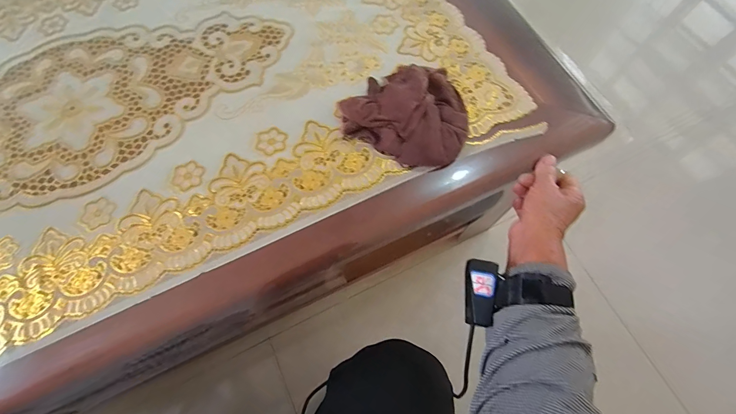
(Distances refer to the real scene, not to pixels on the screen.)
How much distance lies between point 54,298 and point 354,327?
1.965 feet

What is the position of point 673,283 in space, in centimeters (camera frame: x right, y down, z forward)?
(124.3, 31.2, 139.6)

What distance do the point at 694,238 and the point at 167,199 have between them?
1962 millimetres

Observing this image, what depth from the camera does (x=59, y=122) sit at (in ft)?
1.604

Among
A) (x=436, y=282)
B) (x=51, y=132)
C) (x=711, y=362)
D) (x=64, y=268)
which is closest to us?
(x=64, y=268)

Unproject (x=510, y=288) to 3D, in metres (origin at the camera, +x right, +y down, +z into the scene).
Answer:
(0.151, 0.086, 0.364)

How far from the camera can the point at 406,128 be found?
437 millimetres

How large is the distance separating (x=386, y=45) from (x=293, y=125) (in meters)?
0.194

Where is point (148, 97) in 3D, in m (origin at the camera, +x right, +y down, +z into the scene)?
(-0.320, -0.160, 0.501)

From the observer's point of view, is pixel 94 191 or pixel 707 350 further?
pixel 707 350

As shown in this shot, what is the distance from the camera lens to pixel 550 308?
32.5 cm

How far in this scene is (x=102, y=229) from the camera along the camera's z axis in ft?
1.419

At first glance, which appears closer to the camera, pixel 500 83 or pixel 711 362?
pixel 500 83

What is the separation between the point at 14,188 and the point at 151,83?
0.223 m

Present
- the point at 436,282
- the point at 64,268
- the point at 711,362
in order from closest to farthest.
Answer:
the point at 64,268 < the point at 436,282 < the point at 711,362

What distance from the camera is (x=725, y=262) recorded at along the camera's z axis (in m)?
1.300

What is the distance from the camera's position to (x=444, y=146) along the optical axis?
0.442m

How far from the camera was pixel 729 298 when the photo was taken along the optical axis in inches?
46.69

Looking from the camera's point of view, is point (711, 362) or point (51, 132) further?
point (711, 362)

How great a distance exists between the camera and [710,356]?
111.2cm

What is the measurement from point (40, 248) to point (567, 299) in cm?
60.9

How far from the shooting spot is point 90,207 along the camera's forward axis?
442 mm

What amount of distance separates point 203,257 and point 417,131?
308 mm
